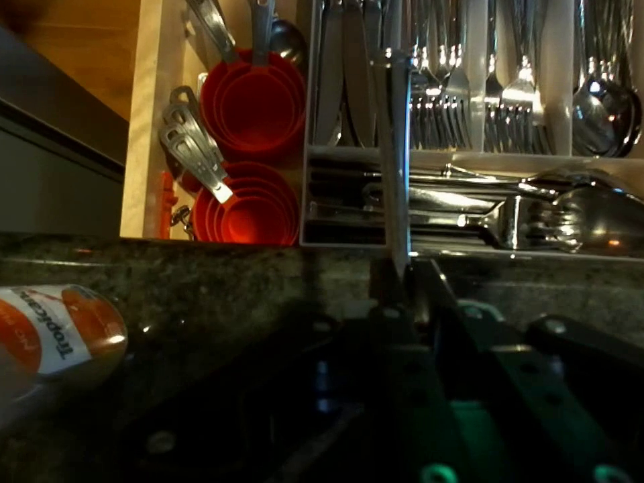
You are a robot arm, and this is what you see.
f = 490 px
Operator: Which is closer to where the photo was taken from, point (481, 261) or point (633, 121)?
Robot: Point (481, 261)
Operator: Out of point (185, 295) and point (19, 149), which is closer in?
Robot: Point (185, 295)
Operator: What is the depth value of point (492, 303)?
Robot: 10.7 in
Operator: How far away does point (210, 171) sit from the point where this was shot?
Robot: 15.4 in
